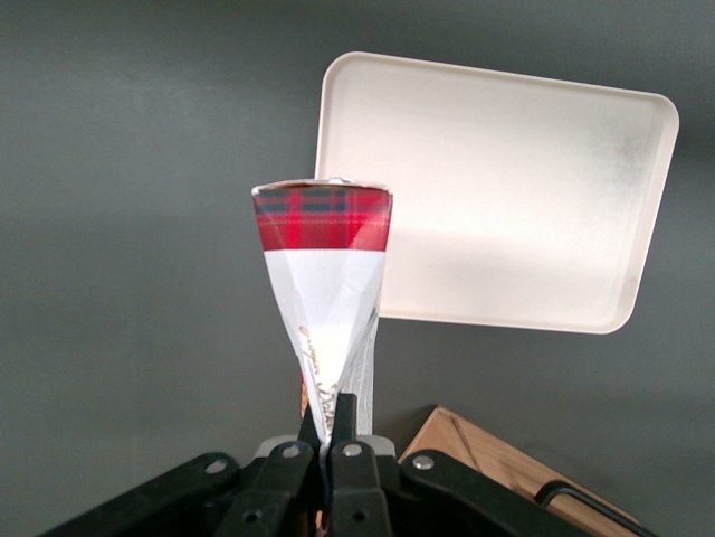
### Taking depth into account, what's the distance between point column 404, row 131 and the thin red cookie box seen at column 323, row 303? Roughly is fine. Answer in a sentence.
It's about 14 in.

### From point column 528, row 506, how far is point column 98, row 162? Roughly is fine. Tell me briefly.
Looks like 19 in.

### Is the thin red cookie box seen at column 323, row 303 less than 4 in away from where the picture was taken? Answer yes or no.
no

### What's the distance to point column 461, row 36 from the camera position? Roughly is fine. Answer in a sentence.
It's about 17 in away.

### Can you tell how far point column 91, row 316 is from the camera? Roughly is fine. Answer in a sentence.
The depth is 18 in.

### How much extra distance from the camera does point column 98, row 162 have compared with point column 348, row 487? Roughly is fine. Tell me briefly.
Roughly 13 in.

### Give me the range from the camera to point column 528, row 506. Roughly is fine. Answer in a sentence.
I'd say 4 in.

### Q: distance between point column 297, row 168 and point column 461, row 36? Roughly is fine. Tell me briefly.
About 8 in, straight-line.

